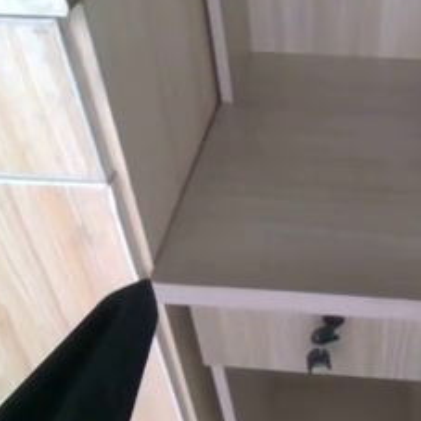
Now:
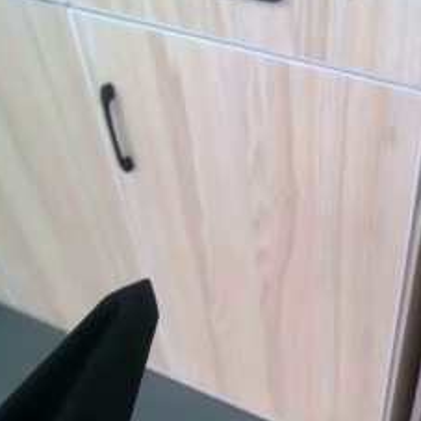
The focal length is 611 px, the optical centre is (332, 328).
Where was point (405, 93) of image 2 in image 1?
[78, 188]
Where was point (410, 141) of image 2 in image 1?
[109, 237]
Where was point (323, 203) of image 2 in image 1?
[43, 317]
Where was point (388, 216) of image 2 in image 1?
hidden
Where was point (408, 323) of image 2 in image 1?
[196, 408]
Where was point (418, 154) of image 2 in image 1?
[124, 249]
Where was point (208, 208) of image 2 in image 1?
out of view
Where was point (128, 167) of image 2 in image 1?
out of view
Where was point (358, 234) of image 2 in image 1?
hidden
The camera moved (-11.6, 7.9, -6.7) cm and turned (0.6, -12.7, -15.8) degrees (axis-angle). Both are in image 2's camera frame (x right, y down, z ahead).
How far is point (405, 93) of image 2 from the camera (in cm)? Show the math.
In image 1: (78, 188)
Lens distortion: small
Corrected for the turn = (78, 188) rotated by (-0.6, 12.7, 15.8) degrees = (267, 160)
Shift in x = 267 - 405 = -138 px
Pixels from centre = 267 - 332 = -65 px
Depth = (focal length * move right - pixels from centre * move ahead) / shift = (611 * (-11.6) - (-65) * (-6.7)) / (-138) = (-7087.6 - 435.5) / (-138) = -7523.1 / (-138) = 54.5 cm
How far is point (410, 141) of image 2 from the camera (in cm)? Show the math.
In image 1: (109, 237)
Lens distortion: small
Corrected for the turn = (109, 237) rotated by (-0.6, 12.7, 15.8) degrees = (282, 211)
Shift in x = 282 - 410 = -128 px
Pixels from centre = 282 - 332 = -50 px
Depth = (focal length * move right - pixels from centre * move ahead) / shift = (611 * (-11.6) - (-50) * (-6.7)) / (-128) = (-7087.6 - 335) / (-128) = -7422.6 / (-128) = 58.0 cm
